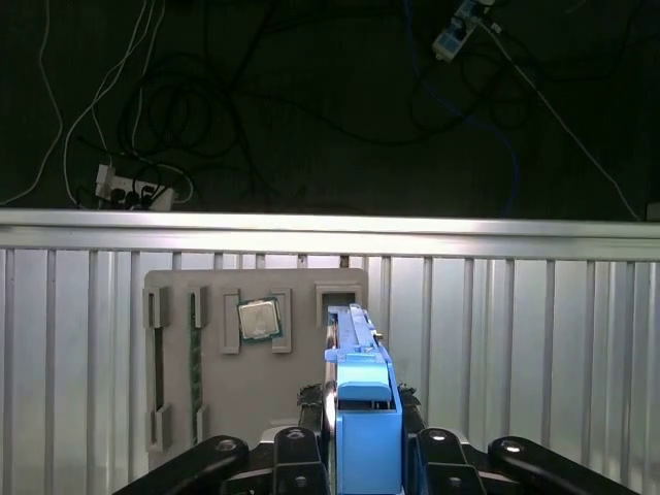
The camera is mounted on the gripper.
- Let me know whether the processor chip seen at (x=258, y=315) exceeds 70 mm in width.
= nope
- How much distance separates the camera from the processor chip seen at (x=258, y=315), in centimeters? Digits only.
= 36.4
